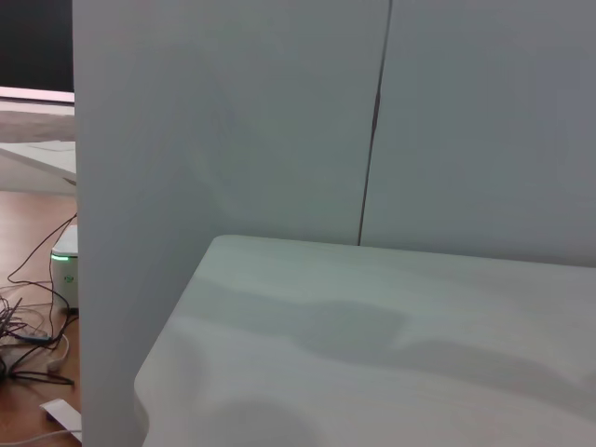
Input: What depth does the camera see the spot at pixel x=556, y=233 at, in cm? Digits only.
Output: 73.6
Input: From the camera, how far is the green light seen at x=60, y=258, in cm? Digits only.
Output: 197.6
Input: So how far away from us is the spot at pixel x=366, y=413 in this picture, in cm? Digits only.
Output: 40.2
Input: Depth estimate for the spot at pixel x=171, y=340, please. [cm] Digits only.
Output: 46.5
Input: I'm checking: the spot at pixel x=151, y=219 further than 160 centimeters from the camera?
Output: Nope
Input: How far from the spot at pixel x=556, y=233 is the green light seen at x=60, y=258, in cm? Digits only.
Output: 171.2
